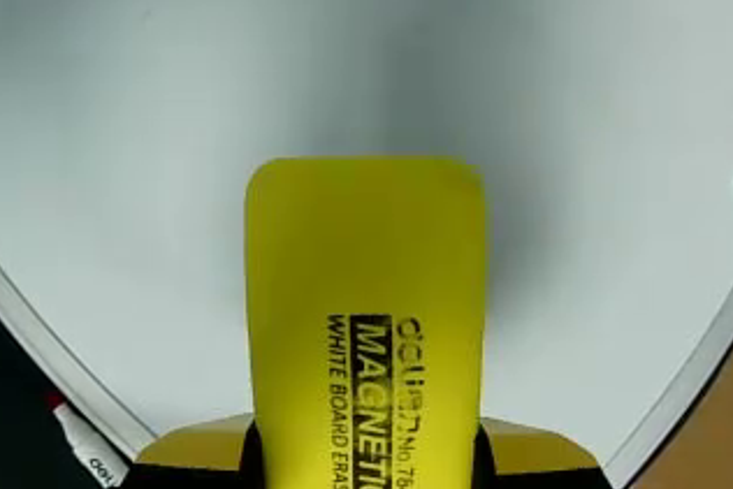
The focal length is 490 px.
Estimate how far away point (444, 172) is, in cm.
9.4
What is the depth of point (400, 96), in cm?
16.7
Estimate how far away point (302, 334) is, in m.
0.089
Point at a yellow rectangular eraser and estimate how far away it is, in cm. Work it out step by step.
Pixel: (363, 246)
Edge pixels: (253, 381), (479, 381)
Apparent size = 479 - 253 = 226 px
Physical size ≈ 4.3 cm
Distance = focal length * physical size / apparent size = 490 * 4.3 / 226 = 9.3 cm
